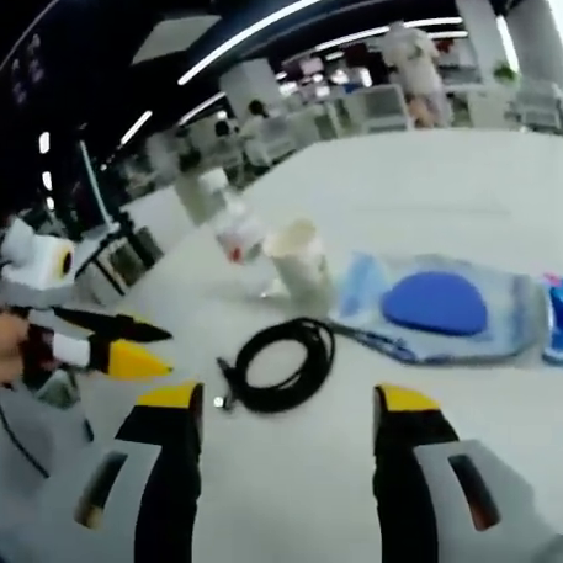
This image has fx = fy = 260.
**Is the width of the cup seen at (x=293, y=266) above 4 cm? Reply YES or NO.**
YES.

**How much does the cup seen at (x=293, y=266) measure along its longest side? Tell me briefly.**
It measures roughly 8.9 cm.

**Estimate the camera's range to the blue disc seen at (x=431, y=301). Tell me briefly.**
Approximately 22.6 cm.

